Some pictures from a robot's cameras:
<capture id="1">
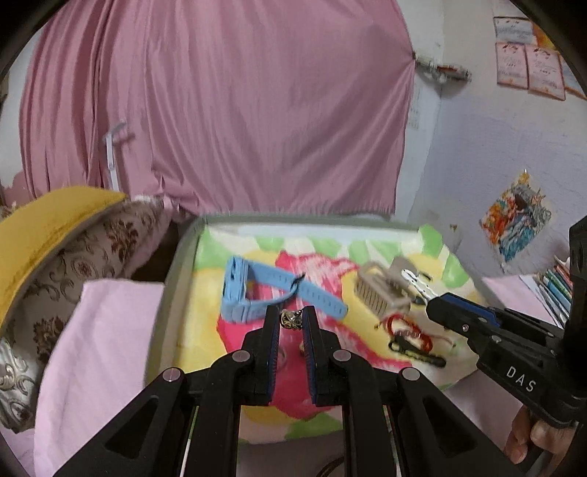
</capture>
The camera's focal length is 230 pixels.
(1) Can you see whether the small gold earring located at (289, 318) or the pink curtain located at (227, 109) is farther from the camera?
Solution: The pink curtain.
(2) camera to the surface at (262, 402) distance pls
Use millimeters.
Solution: ~65 millimetres.
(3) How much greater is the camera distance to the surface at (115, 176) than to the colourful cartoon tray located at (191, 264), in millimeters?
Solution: ~607 millimetres.
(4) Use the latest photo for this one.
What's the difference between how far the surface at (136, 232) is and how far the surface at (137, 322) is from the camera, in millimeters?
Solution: ~442 millimetres.
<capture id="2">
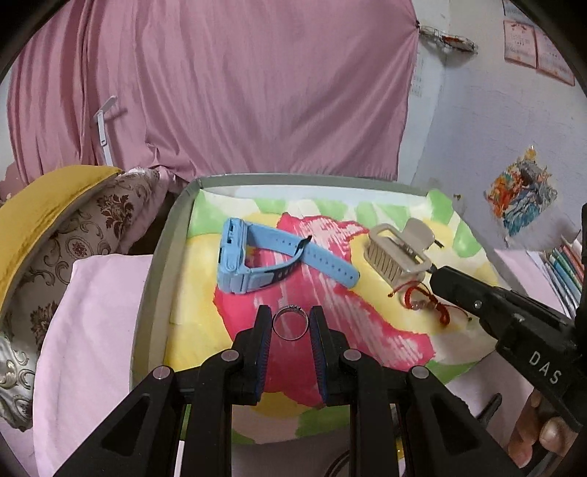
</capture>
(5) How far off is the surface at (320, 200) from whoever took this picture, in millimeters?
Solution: ~275 millimetres.
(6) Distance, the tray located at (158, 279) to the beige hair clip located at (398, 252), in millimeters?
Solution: ~181 millimetres.
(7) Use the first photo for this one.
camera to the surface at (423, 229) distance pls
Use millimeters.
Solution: ~319 millimetres.
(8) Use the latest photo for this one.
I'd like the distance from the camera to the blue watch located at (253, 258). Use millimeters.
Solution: ~183 millimetres.
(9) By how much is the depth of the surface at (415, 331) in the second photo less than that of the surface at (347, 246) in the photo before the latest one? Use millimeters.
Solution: 158 millimetres.
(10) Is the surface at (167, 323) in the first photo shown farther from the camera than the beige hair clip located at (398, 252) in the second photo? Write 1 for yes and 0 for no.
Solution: 0
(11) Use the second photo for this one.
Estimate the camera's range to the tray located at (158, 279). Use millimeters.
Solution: ~131 millimetres.
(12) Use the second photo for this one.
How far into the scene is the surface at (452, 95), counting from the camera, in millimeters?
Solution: ~715 millimetres.
